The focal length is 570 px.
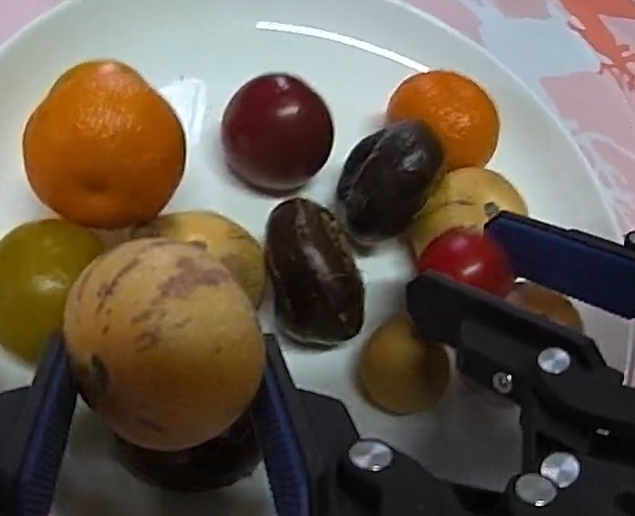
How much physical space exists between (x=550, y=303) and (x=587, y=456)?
88 millimetres

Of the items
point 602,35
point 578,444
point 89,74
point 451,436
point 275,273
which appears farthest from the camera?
point 602,35

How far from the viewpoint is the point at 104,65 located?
137mm

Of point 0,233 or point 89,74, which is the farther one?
point 0,233

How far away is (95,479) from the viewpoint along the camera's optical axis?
0.13 m

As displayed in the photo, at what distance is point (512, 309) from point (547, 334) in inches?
0.43

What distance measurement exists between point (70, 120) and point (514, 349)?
0.12 metres

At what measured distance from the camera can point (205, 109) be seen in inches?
8.58

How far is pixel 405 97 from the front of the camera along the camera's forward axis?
20.8 cm

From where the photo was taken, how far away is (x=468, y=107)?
20.6 cm

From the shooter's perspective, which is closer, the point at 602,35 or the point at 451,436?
the point at 451,436

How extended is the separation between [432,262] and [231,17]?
14.9 centimetres

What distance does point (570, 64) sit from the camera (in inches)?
13.15

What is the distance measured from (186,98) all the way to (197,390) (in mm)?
156

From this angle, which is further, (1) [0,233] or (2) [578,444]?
(1) [0,233]

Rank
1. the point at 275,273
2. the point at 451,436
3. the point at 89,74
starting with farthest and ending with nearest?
the point at 451,436
the point at 275,273
the point at 89,74

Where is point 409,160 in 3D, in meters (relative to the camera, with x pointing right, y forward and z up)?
(0.029, 0.175, 0.030)

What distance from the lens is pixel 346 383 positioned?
0.577ft

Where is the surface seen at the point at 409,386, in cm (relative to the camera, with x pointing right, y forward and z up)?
(2.8, 16.3, -3.7)

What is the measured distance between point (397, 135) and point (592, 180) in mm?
108

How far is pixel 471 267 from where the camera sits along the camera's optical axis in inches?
6.04

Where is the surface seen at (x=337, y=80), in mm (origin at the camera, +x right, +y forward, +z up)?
(11, 245, 78)

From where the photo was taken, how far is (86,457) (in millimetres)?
130
